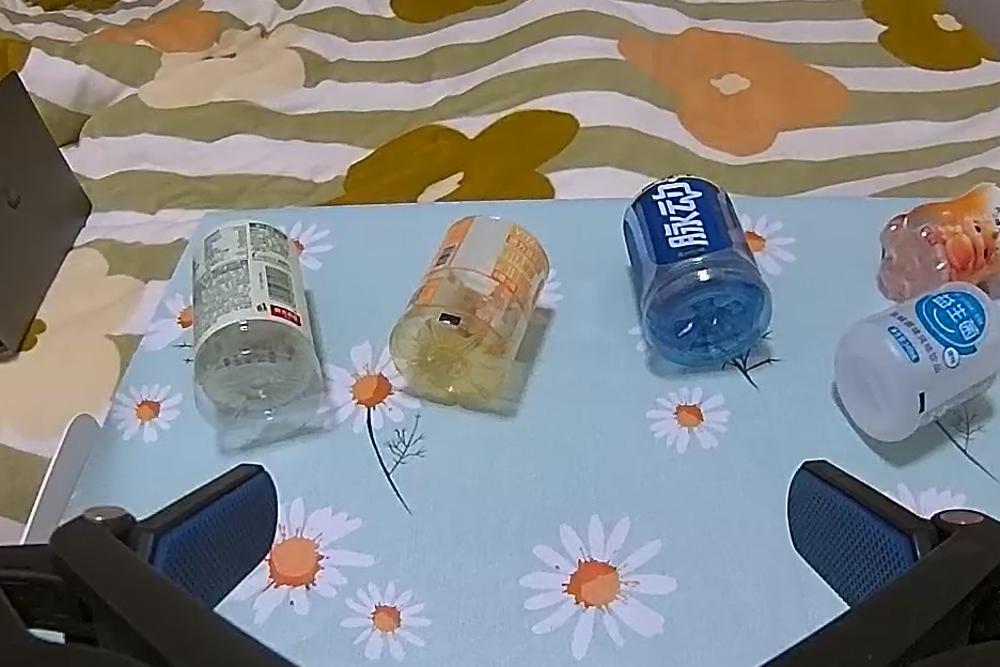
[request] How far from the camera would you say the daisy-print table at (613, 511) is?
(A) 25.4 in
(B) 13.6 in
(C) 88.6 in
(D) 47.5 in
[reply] B
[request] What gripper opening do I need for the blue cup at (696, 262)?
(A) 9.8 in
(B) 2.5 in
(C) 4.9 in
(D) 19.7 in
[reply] B
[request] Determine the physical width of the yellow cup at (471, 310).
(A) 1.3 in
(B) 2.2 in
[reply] B
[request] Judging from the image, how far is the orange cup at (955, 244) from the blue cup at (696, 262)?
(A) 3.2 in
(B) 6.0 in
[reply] B
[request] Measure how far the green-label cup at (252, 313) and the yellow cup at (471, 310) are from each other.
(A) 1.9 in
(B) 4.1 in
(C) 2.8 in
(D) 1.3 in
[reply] B
